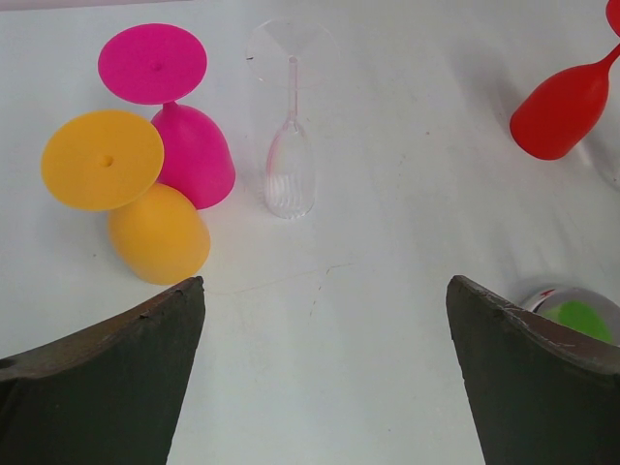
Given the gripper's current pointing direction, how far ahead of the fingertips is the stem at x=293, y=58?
7.0 inches
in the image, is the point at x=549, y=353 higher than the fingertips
no
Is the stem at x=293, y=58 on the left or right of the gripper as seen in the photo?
left
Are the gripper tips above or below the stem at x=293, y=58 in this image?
below
